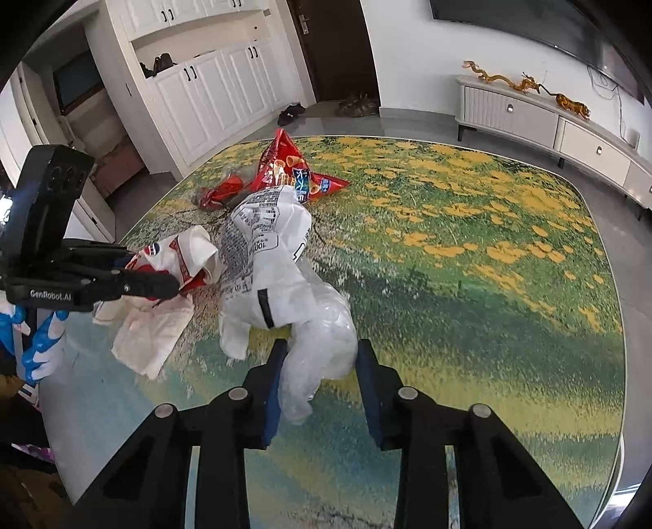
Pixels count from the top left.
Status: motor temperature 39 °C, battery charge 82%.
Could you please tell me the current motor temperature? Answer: The motor temperature is 39 °C.
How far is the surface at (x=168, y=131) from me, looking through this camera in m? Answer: 1.304 m.
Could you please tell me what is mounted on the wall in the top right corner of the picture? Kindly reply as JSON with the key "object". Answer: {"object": "television"}
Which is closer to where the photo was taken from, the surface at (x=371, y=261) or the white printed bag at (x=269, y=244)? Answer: The white printed bag at (x=269, y=244).
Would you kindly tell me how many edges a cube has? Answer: A cube has 12 edges.
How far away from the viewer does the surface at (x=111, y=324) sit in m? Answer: 0.189 m.
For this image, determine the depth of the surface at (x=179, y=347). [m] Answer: 0.154 m.
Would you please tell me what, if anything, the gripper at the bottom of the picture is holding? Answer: The gripper's jaws are open and don't appear to be holding anything.
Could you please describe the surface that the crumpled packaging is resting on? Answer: It is resting on a round table with a green and yellow landscape print.
